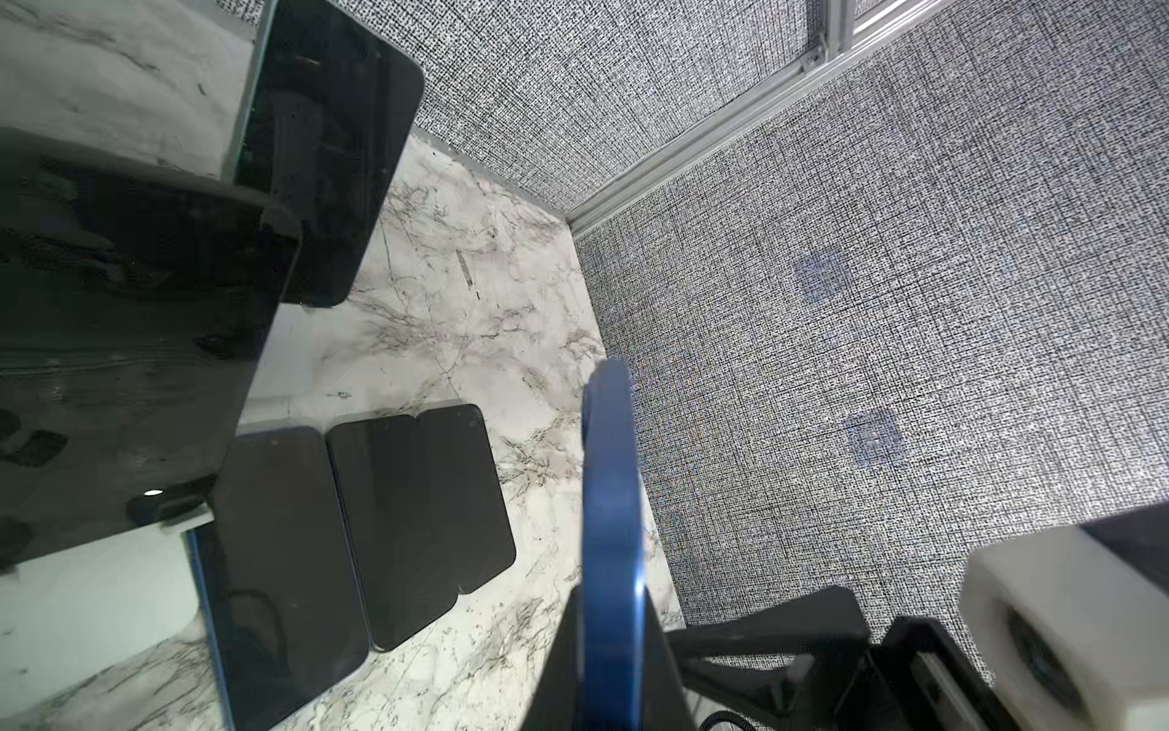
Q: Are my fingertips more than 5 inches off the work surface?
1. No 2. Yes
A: 2
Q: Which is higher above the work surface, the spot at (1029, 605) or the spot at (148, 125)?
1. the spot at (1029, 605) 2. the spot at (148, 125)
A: 1
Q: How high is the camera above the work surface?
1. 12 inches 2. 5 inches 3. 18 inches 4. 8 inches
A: 1
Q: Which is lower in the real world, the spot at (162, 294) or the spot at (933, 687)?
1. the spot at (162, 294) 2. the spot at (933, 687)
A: 1
